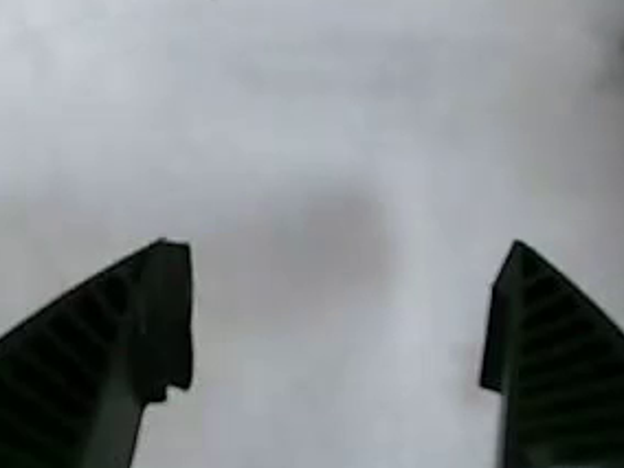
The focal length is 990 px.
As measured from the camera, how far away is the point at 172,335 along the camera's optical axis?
0.413ft

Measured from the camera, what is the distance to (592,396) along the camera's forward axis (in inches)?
4.07

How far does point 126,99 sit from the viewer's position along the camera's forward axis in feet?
0.505

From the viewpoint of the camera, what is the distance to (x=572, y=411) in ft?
0.332

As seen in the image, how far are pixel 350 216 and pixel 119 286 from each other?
0.144 feet

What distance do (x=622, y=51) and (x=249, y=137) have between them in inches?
2.31

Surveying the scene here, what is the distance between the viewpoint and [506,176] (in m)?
0.152

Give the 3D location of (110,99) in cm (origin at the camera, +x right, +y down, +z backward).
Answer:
(-3.2, -2.1, -15.4)

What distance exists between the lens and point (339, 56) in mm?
154

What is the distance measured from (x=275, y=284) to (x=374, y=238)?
0.65 inches

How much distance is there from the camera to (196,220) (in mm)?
152

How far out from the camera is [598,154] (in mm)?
153

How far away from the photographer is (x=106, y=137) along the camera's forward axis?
0.503ft

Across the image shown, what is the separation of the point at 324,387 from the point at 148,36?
6.1cm

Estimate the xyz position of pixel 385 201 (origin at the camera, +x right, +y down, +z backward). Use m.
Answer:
(0.011, -0.005, -0.152)

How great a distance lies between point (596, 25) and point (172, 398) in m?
0.086

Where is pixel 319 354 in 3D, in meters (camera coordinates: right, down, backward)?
(0.001, 0.018, -0.150)
